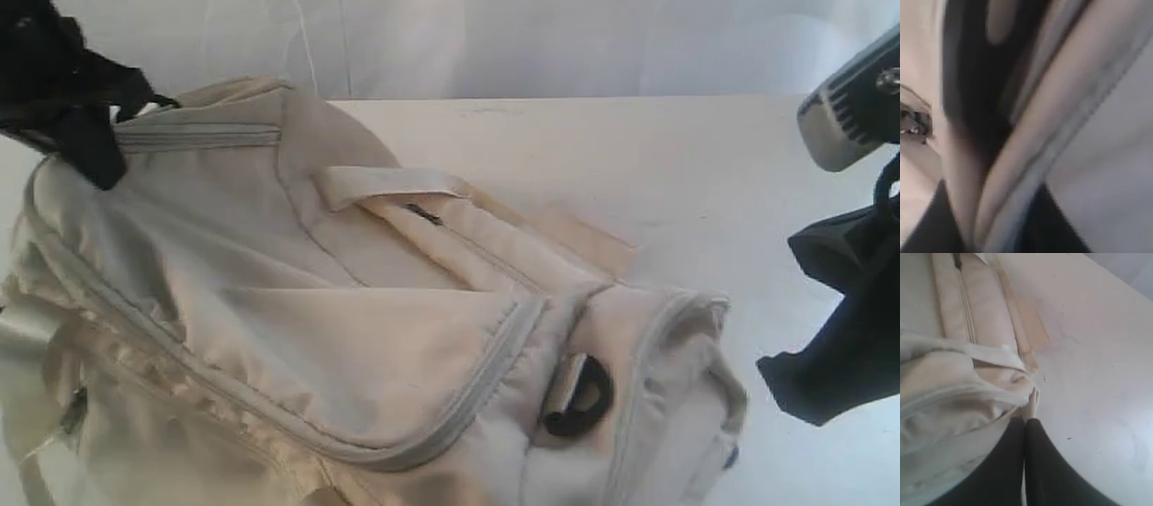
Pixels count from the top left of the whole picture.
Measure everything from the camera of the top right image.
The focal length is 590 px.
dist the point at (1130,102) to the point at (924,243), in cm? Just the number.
19.6
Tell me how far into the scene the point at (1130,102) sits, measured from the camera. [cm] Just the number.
27.5
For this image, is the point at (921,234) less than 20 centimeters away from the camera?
yes
